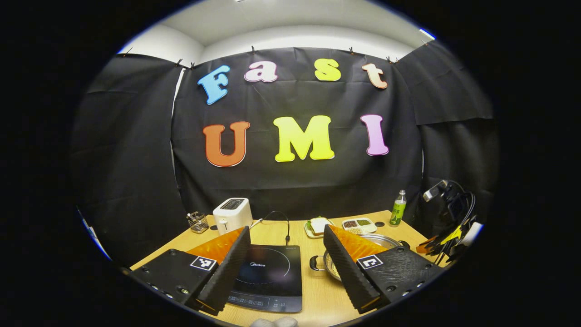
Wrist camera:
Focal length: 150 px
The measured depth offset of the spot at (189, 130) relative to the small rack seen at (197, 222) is 216 millimetres.
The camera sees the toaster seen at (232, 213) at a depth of 505 millimetres.
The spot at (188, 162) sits 739 millimetres from the camera.
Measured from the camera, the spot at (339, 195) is 783 millimetres away.
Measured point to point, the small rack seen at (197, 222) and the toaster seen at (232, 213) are 212 millimetres apart.
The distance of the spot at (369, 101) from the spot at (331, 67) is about 356 millimetres.
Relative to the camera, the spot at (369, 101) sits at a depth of 741 millimetres.
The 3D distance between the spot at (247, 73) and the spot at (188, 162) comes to 738 millimetres.
